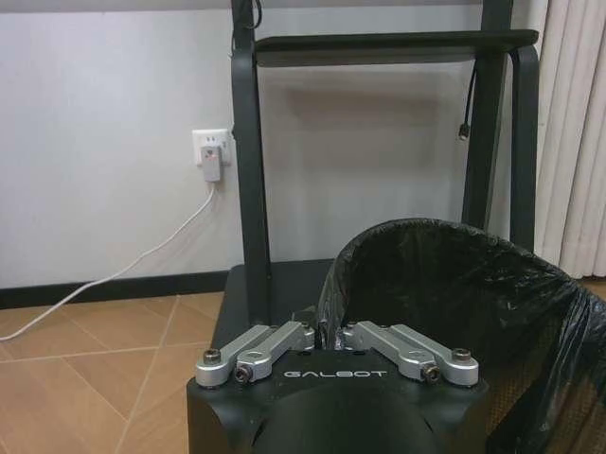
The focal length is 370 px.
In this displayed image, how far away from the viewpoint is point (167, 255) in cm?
99.7

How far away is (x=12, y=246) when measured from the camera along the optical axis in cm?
94.1

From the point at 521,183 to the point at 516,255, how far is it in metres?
0.52

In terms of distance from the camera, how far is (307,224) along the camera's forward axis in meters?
1.01

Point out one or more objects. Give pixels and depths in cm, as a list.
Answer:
- bin (446, 312): 29.3 cm

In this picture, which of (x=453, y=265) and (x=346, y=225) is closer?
(x=453, y=265)

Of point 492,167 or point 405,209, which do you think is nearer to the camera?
point 492,167

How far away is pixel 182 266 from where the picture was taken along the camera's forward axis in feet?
3.32

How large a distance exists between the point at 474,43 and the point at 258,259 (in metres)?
0.53

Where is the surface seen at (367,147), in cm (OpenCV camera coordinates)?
(16.3, -22.8, 96.1)

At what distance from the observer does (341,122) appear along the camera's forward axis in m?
0.93

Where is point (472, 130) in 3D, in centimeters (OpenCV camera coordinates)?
(38.6, -24.3, 85.4)

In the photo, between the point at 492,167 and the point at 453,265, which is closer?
the point at 453,265

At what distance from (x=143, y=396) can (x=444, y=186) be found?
0.87 m

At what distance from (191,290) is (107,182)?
0.35m

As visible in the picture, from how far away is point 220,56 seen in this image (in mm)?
850

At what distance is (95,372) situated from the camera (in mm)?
744

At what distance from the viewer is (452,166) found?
100.4 cm
